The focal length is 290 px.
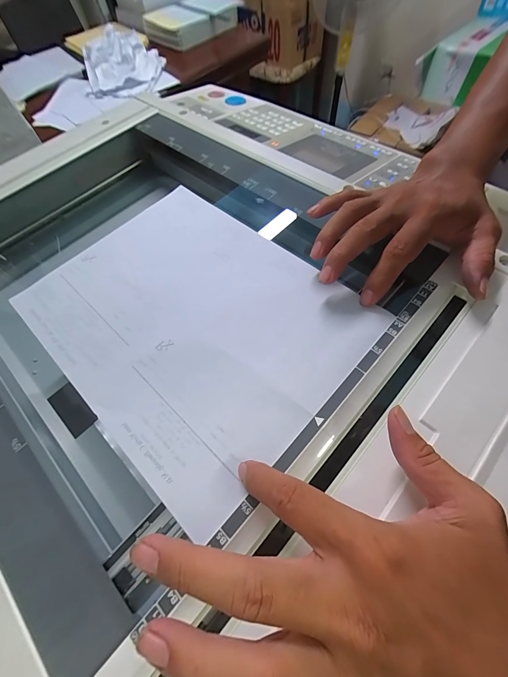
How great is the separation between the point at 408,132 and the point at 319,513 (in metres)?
1.98

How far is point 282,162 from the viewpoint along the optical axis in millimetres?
346

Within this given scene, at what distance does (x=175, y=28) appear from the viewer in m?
1.03

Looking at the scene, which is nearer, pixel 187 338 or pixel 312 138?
pixel 187 338

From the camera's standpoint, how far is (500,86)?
25.6cm

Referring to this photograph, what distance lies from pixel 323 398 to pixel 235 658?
13.7 centimetres

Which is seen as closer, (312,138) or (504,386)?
(504,386)

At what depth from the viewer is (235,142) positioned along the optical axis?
38.1 centimetres

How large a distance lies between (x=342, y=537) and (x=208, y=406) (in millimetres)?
116

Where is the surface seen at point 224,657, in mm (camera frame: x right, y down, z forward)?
(-11, 113, 104)

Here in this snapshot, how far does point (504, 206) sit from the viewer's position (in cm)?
32.0

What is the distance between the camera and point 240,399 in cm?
21.1

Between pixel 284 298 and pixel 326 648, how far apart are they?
206 mm

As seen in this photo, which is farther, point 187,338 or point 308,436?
point 187,338

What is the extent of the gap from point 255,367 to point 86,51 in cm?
130.7

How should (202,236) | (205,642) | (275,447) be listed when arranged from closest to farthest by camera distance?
(205,642), (275,447), (202,236)

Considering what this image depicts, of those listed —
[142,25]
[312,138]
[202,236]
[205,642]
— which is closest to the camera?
[205,642]

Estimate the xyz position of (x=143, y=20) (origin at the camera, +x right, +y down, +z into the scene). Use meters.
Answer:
(-0.404, -1.166, 1.074)

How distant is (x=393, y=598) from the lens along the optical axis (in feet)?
0.38

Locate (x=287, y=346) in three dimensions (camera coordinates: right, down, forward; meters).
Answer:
(0.026, 0.006, 0.229)

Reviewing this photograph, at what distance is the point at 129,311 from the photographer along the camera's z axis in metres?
0.26

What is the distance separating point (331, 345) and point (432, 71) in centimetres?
140.0

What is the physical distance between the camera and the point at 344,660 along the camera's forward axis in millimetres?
109
